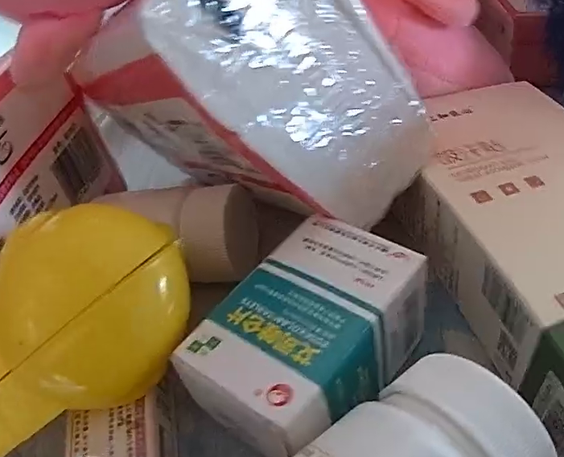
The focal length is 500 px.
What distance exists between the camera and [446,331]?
0.477 feet

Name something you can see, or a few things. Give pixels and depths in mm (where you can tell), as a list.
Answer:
- wrapped box (272, 62)
- yellow clamp (32, 343): 110 mm
- teal medicine box (306, 343): 110 mm

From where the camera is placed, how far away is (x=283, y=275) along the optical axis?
127 mm

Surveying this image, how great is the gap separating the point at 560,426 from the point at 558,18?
0.609 ft

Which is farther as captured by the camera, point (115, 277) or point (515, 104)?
point (515, 104)

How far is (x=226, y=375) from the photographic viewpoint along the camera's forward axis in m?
0.108

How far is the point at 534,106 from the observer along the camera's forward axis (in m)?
0.173

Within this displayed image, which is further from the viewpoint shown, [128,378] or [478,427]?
[128,378]

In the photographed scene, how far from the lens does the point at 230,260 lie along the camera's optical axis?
15.7 centimetres

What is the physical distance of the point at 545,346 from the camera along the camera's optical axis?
0.335 feet

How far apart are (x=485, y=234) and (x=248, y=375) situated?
7.4 centimetres

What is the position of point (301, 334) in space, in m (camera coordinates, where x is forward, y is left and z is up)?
(0.112, -0.004, -0.024)

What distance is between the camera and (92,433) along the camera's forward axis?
0.125 meters

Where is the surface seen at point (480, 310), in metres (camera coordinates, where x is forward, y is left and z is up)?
(0.134, -0.057, -0.022)

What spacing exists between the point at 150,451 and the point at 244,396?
0.122ft

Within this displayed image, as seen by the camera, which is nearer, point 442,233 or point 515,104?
point 442,233

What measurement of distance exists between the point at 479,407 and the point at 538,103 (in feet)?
0.461

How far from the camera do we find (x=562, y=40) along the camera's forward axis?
0.195 m
